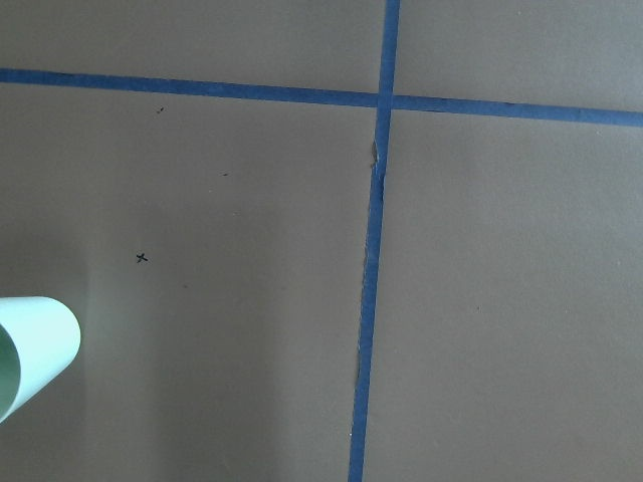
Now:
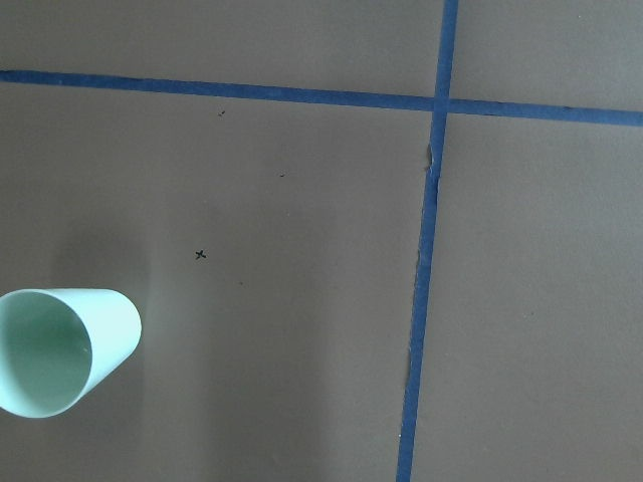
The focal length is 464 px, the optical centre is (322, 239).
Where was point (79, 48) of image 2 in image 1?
[5, 42]
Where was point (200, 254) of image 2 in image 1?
[141, 257]
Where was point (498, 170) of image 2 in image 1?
[443, 166]
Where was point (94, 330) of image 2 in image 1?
[23, 344]
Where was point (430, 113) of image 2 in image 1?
[374, 110]
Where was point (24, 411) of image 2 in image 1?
out of view
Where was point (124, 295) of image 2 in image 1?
[61, 302]
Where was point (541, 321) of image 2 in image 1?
[486, 316]
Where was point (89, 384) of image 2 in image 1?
[19, 399]
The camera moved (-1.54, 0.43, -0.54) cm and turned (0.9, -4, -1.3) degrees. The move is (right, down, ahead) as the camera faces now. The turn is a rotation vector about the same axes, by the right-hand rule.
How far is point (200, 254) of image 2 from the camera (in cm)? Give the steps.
Match in image 1: (141, 257)
Lens distortion: small
Corrected for the turn = (141, 257) rotated by (-0.9, 4, 1.3) degrees = (177, 260)
Parallax in x = 177 - 200 = -23 px
Pixels from centre = 177 - 322 = -145 px
Depth = (focal length * move right - pixels from centre * move ahead) / parallax = (464 * (-1.54) - (-145) * (-0.54)) / (-23) = (-714.56 - 78.3) / (-23) = -792.86 / (-23) = 34.5 cm
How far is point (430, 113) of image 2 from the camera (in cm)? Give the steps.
Match in image 1: (374, 110)
Lens distortion: small
Corrected for the turn = (374, 110) rotated by (-0.9, 4, 1.3) degrees = (410, 118)
Parallax in x = 410 - 430 = -20 px
Pixels from centre = 410 - 322 = 88 px
Depth = (focal length * move right - pixels from centre * move ahead) / parallax = (464 * (-1.54) - 88 * (-0.54)) / (-20) = (-714.56 - (-47.52)) / (-20) = -667.04 / (-20) = 33.4 cm
